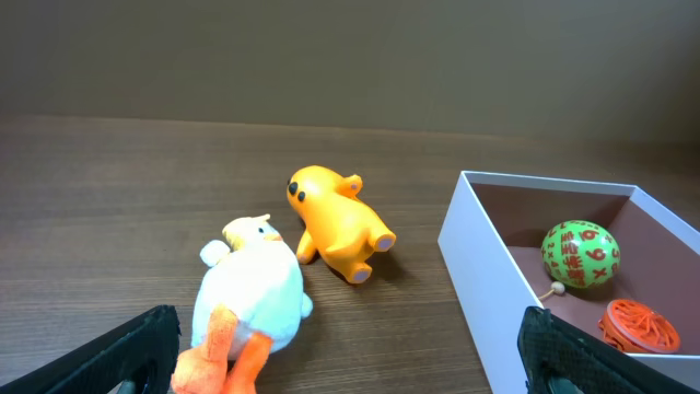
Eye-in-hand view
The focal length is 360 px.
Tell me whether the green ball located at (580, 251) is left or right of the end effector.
right

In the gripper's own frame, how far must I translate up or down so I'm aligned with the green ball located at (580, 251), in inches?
4.5 down

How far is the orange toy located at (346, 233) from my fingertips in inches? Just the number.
8.3

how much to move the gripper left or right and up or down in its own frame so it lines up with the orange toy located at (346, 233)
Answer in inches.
0.1 left; 3.5 down

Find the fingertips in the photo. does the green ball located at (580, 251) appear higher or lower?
higher

